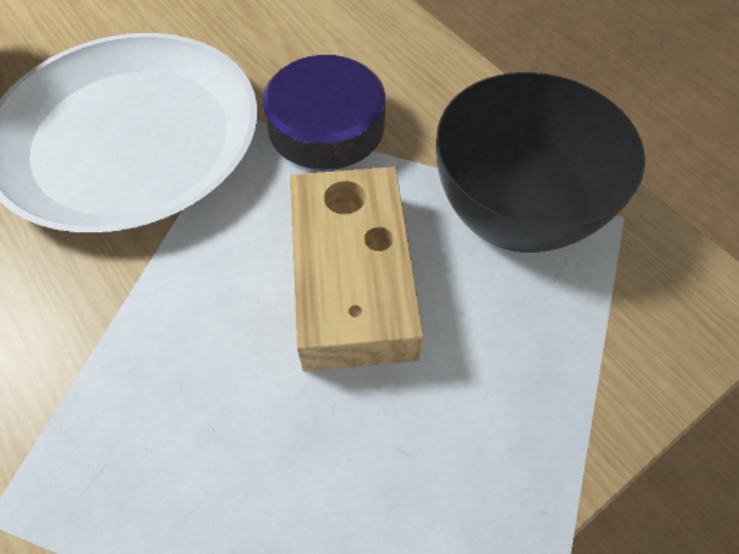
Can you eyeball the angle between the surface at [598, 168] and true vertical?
25 degrees.
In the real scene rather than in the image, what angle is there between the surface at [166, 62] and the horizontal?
33 degrees.
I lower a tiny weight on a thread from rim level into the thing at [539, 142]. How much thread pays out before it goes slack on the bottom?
5.1 cm.
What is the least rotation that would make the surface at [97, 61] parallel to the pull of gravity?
53 degrees.
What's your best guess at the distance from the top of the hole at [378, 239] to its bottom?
1.5 cm.
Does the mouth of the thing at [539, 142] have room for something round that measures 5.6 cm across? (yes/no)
Yes.
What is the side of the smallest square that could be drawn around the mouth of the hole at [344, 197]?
2.6 cm.
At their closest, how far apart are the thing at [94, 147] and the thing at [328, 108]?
0.5 cm.
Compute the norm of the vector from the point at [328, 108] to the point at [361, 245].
11.1 cm.
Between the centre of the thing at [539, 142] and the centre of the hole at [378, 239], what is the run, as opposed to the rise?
11.2 cm.
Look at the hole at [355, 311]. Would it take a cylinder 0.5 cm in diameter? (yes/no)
Yes.
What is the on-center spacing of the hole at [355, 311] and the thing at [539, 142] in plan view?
15.1 cm.
